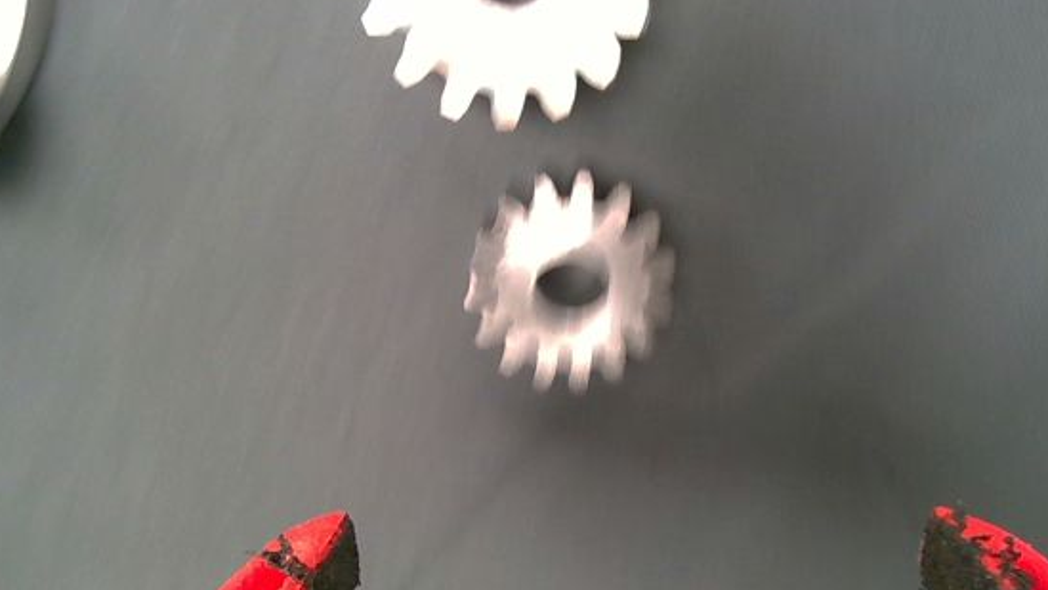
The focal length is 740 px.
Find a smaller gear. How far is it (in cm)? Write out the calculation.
Pixel: (569, 273)
Endpoints: (472, 262), (669, 300)
Size in pixels = √((669 − 472)² + (300 − 262)²) = 201 px
Actual size ≈ 4.2 cm
Distance from the camera = focal length × actual size / size in pixels = 740 × 4.2 / 201 = 15.5 cm
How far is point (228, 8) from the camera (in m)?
0.150
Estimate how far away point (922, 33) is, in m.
0.155
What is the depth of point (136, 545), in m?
0.203
